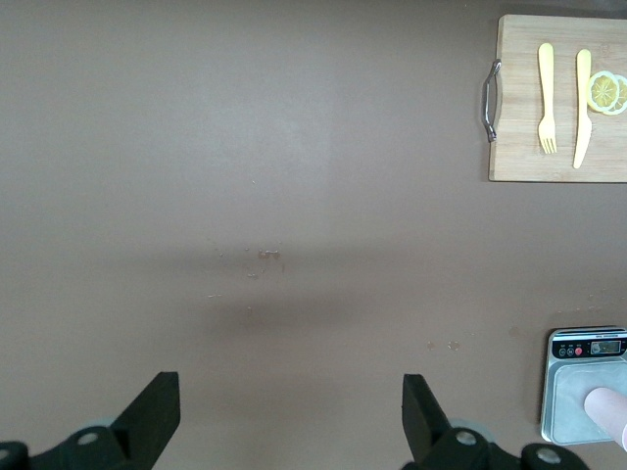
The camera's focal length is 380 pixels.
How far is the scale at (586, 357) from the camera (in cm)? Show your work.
True size: about 19.7 cm
Edge pixels: (583, 328), (583, 443)
Size in pixels = 443 - 328 = 115 px
Distance = focal length * true size / size in pixels = 380 * 19.7 / 115 = 65.1 cm
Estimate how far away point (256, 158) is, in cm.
54.9
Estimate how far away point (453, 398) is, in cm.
64.1
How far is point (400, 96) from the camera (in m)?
0.56
